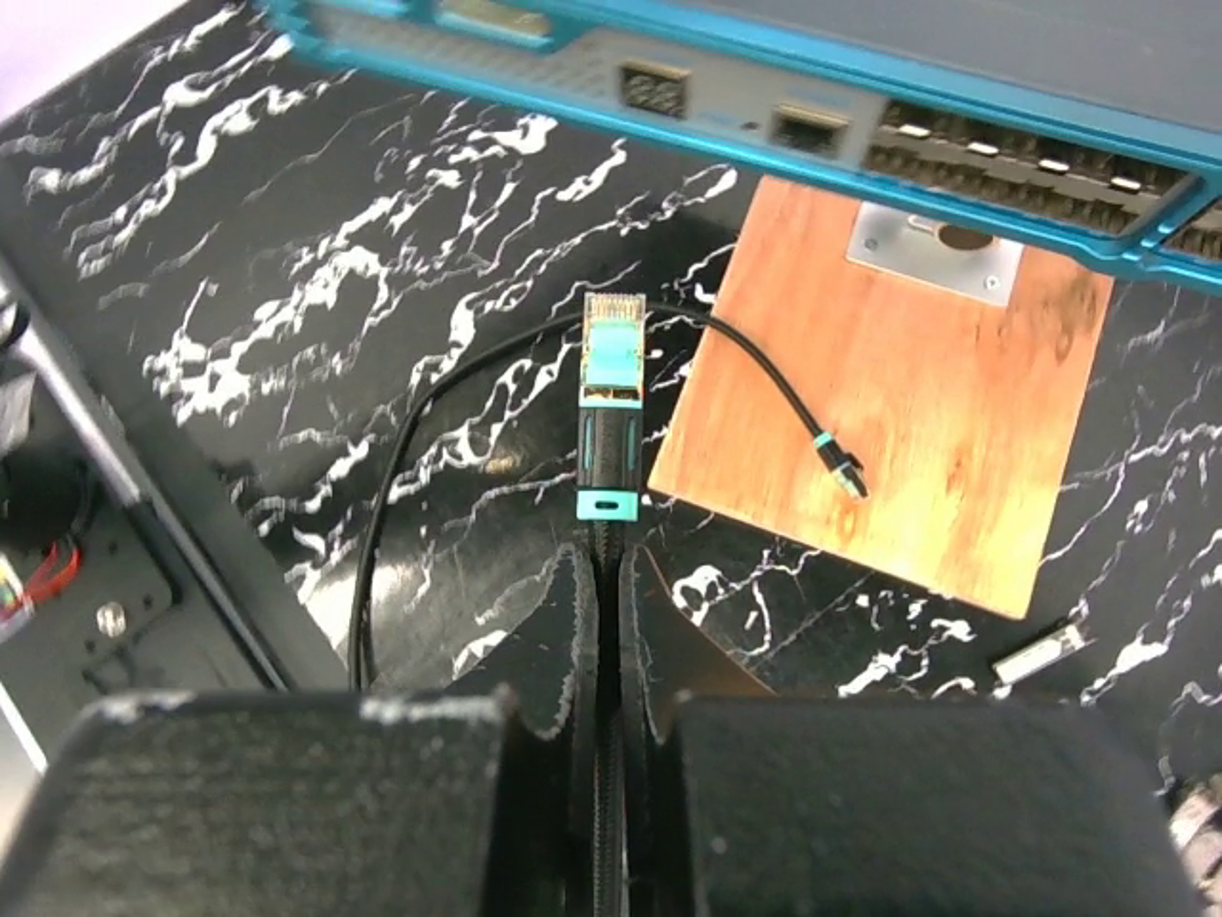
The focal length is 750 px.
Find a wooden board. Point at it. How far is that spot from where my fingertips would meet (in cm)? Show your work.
Where the fingertips would meet: at (609, 564), depth ≈ 14.9 cm
Wooden board: at (951, 392), depth ≈ 43.5 cm
Forward = object depth − fingertip depth = 43.5 − 14.9 = 28.6 cm
Right of the fingertips ≈ 19.6 cm
Down from the fingertips ≈ -6.3 cm
Straight-line distance = √(forward² + right² + down²) = √(28.6² + 19.6² + (-6.3)²) = 35.2 cm
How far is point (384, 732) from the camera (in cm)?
3.4
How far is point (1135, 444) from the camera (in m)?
0.44
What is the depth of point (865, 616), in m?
0.42
